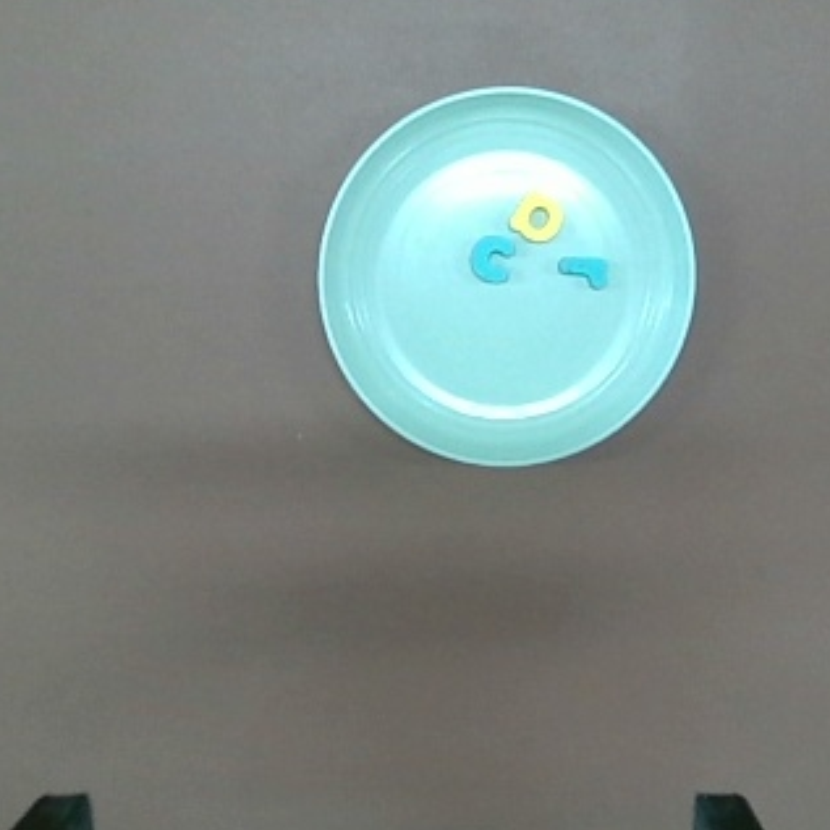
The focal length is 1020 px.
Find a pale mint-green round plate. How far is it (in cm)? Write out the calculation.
Location: (509, 265)
Endpoints: (507, 87), (507, 464)
Size in pixels = 464 - 87 = 377 px
Actual size ≈ 19.6 cm
Depth = focal length * actual size / size in pixels = 1020 * 19.6 / 377 = 53.0 cm
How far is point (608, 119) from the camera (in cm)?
51.4
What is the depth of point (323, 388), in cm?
56.5
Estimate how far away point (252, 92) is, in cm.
53.3
